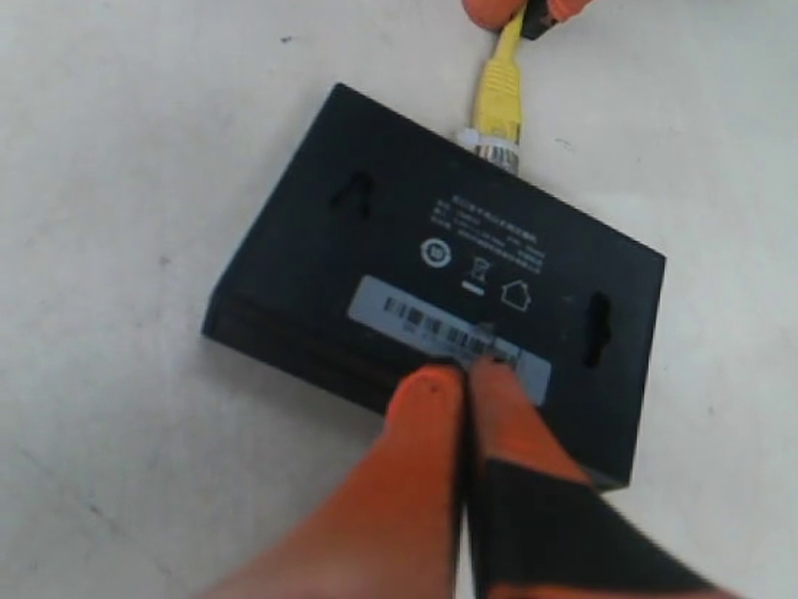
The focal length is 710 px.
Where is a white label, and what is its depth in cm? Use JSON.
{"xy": [388, 309], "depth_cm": 12.2}
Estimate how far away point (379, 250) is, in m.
0.127
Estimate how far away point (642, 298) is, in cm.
14.7
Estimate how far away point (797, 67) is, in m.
0.248
